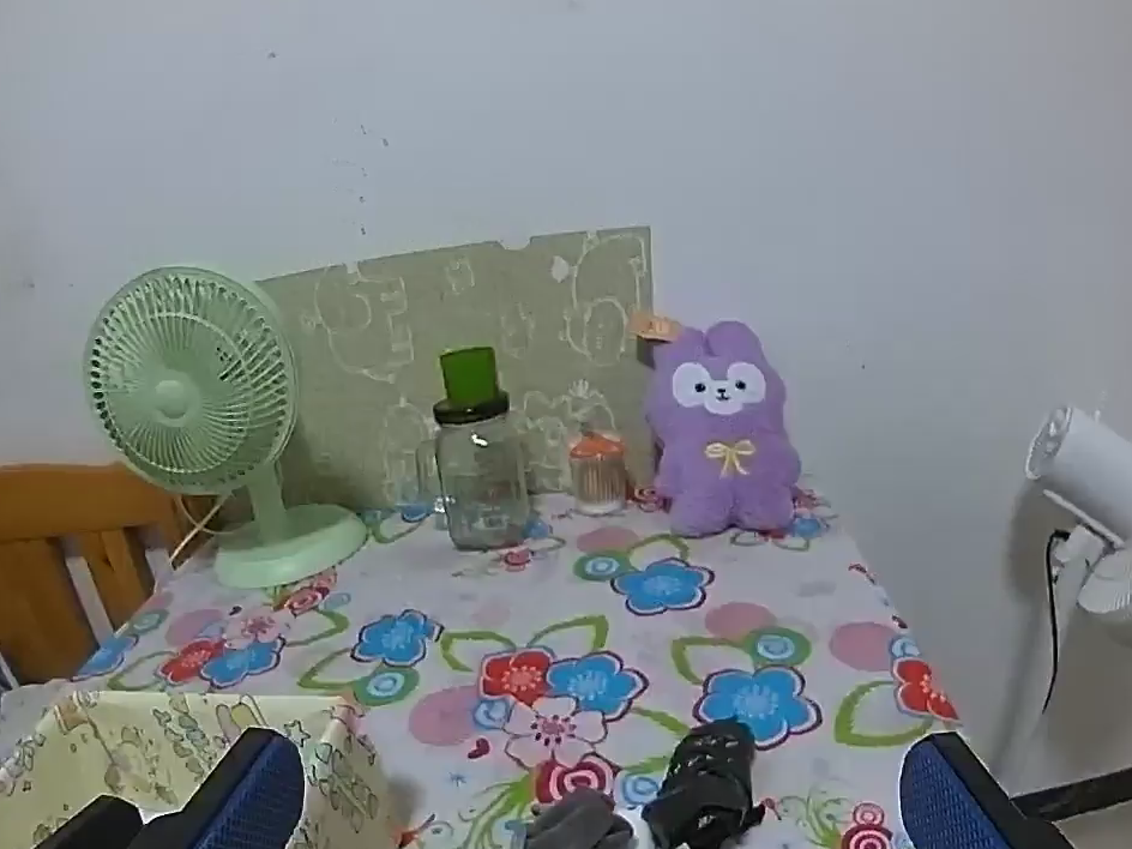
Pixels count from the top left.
Given the location of the green fan at [188, 354], the move that brings the purple plush toy at [715, 403] there in camera terms is 0.454 m to the left, 0.029 m up and 0.140 m back.
from the camera's view, the purple plush toy is, relative to the pale yellow fabric storage box at [142, 748], on the right.
toward the pale yellow fabric storage box at [142, 748], the camera-relative depth direction for the green fan: closer
Looking at the image, the pale yellow fabric storage box at [142, 748] is positioned relative to the purple plush toy in this vertical direction: down.
